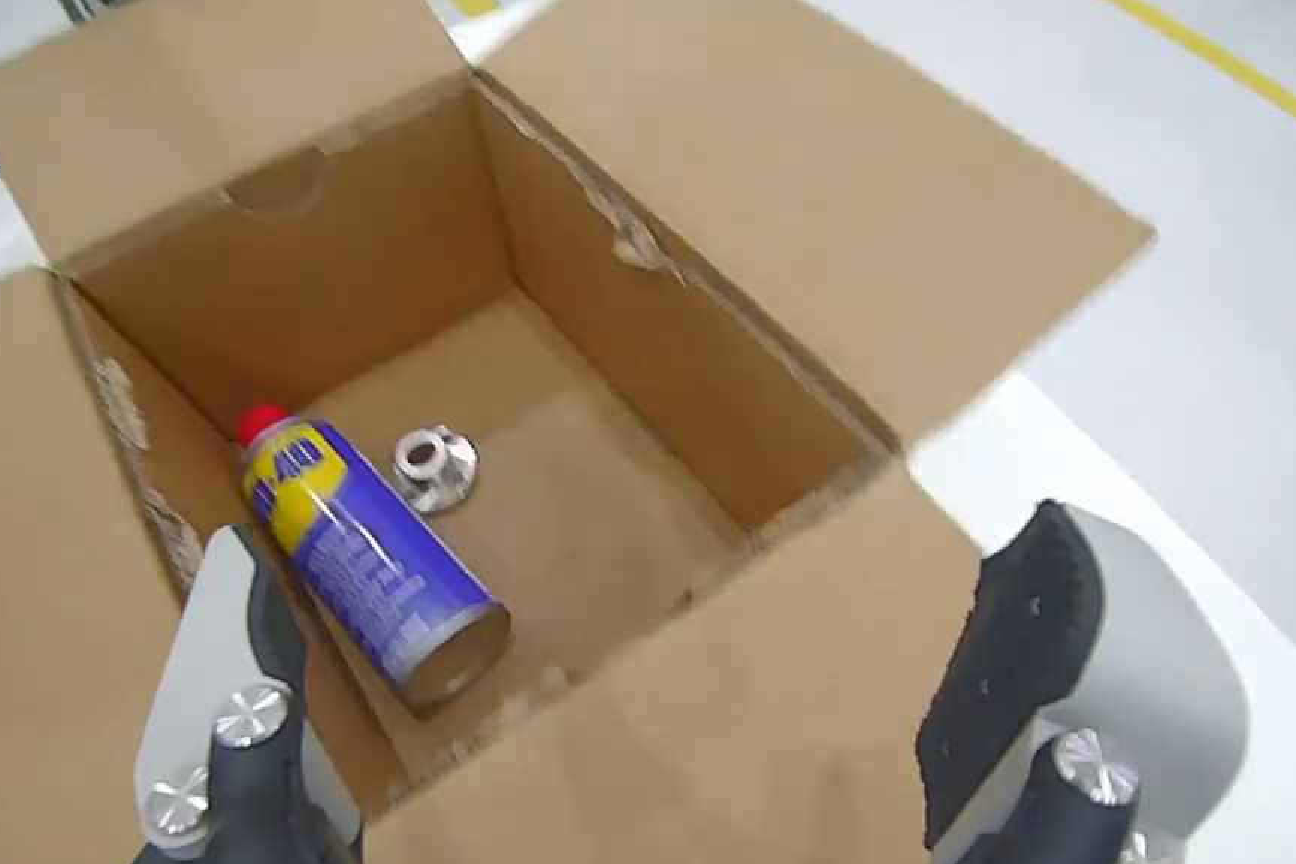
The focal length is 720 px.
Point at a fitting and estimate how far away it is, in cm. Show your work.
Pixel: (434, 471)
Endpoints: (416, 429), (455, 507)
Size in pixels = √((455 - 416)² + (507 - 429)²) = 87 px
Physical size ≈ 5.3 cm
Distance from the camera = focal length × physical size / size in pixels = 720 × 5.3 / 87 = 43.9 cm
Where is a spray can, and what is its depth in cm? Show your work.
Pixel: (369, 567)
Endpoints: (311, 592), (407, 504)
Size in pixels = √((407 - 311)² + (592 - 504)²) = 130 px
Physical size ≈ 6.3 cm
Distance from the camera = focal length × physical size / size in pixels = 720 × 6.3 / 130 = 34.9 cm
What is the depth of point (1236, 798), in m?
0.33
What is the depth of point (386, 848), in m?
0.20
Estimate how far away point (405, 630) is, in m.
0.33
